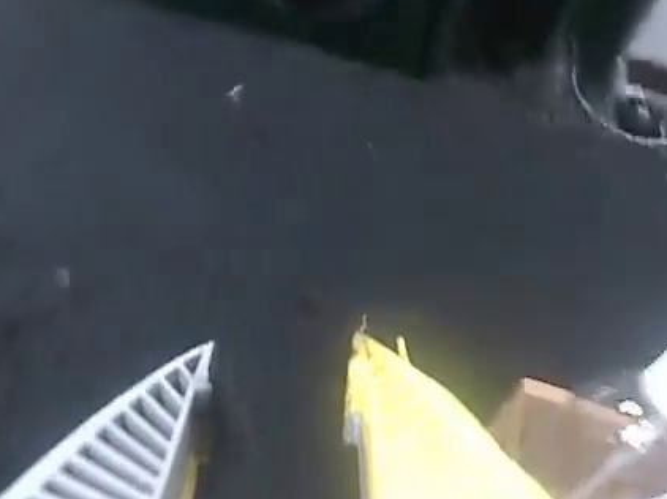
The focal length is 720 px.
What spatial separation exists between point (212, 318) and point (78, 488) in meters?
0.24

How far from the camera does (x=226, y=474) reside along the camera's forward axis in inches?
10.98

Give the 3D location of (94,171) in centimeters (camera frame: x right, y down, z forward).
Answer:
(-12.9, -4.2, 38.2)

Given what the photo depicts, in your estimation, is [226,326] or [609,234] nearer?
[226,326]

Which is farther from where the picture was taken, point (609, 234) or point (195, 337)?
point (609, 234)

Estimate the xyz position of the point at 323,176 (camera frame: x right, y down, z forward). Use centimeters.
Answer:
(-0.6, -4.2, 40.5)

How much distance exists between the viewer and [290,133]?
428 millimetres

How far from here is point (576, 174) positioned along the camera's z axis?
0.44 metres

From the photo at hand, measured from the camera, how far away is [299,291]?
1.128ft

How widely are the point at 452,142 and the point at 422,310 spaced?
0.14 m

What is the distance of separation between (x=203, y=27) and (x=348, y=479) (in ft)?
1.11

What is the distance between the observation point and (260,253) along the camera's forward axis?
0.36 metres

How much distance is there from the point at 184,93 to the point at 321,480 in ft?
0.86

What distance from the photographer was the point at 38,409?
28.2cm

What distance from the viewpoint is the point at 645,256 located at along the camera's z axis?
1.313 ft

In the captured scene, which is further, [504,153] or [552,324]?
[504,153]

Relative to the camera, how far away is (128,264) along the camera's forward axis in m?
0.34
